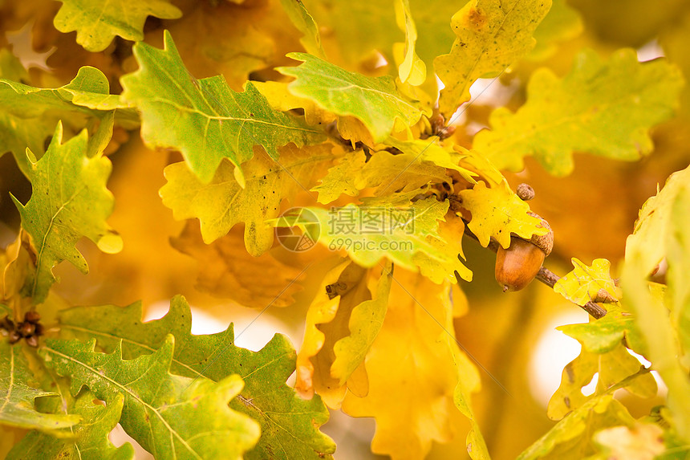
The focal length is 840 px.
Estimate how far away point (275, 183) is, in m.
0.28
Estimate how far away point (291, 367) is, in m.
0.27
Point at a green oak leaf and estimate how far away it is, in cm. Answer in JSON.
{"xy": [218, 364], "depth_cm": 27.6}
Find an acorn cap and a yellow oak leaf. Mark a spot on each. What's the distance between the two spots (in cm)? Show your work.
Acorn cap: at (542, 238), depth ~ 27.5 cm
Yellow oak leaf: at (413, 371), depth ~ 32.0 cm
Difference in the image plane ~ 6.4 cm
Depth difference = 32.0 - 27.5 = 4.5 cm
Straight-line distance = sqrt(difference in the image plane**2 + depth difference**2) = sqrt(6.4**2 + 4.5**2) = 7.8 cm
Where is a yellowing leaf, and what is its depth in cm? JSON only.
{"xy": [204, 113], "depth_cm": 24.7}
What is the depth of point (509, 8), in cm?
26.9
